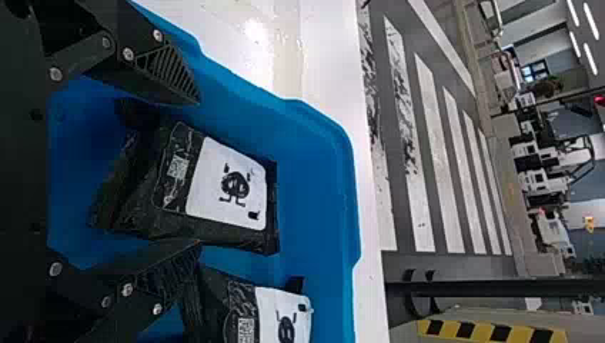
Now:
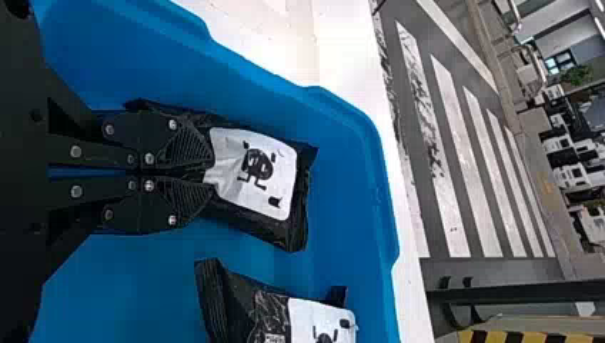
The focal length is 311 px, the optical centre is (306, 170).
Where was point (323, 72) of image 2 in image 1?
[305, 76]
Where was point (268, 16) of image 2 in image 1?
[256, 19]
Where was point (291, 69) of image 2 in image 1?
[275, 72]
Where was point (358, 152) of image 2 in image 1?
[331, 160]
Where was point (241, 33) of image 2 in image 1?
[229, 35]
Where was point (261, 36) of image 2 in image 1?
[248, 39]
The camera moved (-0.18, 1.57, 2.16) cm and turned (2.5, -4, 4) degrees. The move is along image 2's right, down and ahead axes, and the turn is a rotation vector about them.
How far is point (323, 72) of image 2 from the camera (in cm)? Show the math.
Match in image 1: (305, 76)
Lens distortion: small
Corrected for the turn = (305, 76) rotated by (-2.5, 4, -4) degrees = (321, 90)
Shift in y = 90 - 72 = 18 px
Pixels from centre = 90 - 170 = -80 px
Depth = (focal length · move down - pixels from centre · move ahead) / shift = (311 · 1.57 - (-80) · 2.16) / 18 = (488.27 - (-172.8)) / 18 = 661.07 / 18 = 36.7 cm
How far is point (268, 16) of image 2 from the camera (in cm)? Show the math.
Match in image 1: (256, 19)
Lens distortion: small
Corrected for the turn = (256, 19) rotated by (-2.5, 4, -4) degrees = (269, 40)
Shift in y = 40 - 16 = 24 px
Pixels from centre = 40 - 170 = -130 px
Depth = (focal length · move down - pixels from centre · move ahead) / shift = (311 · 1.57 - (-130) · 2.16) / 24 = (488.27 - (-280.8)) / 24 = 769.07 / 24 = 32.0 cm
